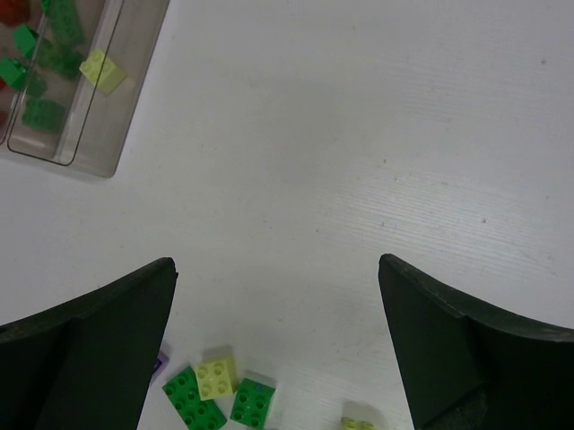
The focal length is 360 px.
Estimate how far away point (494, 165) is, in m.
0.313
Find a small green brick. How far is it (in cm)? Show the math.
Location: (252, 403)
Edges: (235, 399), (268, 409)
Apparent size = √((268 - 235)² + (409 - 399)²) = 34 px
Physical size ≈ 3.0 cm
Distance from the camera = focal length × physical size / apparent size = 360 × 3.0 / 34 = 31.8 cm
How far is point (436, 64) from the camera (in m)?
0.331
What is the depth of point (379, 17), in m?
0.345
